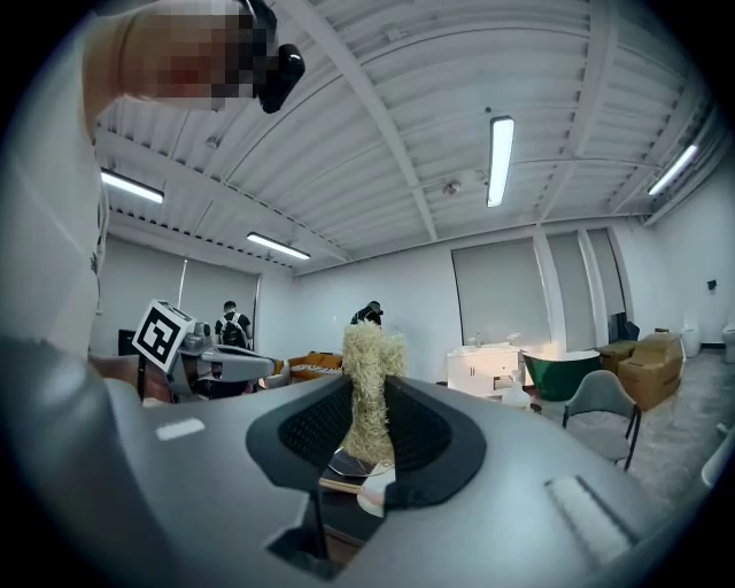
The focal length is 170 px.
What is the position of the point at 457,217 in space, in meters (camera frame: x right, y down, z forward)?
(1.377, -1.169, 2.477)

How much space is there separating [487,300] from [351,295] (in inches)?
102.28

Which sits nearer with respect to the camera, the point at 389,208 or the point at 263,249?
the point at 389,208

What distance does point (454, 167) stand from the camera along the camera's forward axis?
1.534 meters

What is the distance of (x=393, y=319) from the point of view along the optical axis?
10.509 feet

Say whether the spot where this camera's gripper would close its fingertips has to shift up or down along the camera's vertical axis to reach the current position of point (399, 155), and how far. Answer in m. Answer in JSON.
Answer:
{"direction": "up", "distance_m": 1.261}

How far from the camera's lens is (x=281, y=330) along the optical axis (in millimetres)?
4029

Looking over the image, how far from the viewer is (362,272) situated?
3650 millimetres

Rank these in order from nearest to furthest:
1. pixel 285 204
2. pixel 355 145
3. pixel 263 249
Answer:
1. pixel 355 145
2. pixel 285 204
3. pixel 263 249

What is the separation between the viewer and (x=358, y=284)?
3.650 meters

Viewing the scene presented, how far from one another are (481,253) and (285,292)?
14.823 feet

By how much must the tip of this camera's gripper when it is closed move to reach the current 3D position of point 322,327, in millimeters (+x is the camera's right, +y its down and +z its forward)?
(-1136, 810, 3813)

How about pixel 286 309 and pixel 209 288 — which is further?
pixel 286 309

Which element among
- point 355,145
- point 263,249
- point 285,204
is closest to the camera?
point 355,145

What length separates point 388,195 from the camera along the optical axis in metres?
2.047

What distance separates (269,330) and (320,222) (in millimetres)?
2870

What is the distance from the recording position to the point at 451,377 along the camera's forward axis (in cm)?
215.3

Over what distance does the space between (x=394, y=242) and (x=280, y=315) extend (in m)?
3.240

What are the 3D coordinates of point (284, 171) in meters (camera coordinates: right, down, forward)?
(-0.924, -1.271, 1.520)

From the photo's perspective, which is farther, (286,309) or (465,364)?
(286,309)

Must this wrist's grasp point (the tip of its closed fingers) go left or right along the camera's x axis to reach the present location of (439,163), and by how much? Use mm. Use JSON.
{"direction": "right", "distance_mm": 723}

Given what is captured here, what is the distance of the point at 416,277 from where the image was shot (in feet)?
10.296

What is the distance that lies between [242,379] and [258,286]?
14.383ft

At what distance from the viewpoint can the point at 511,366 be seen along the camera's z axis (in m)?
1.816

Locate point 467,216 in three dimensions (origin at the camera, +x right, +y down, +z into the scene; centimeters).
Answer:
(153.8, -118.5, 242.5)

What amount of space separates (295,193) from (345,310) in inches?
97.44

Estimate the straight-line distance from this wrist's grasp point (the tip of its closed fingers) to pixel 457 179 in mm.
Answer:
1889
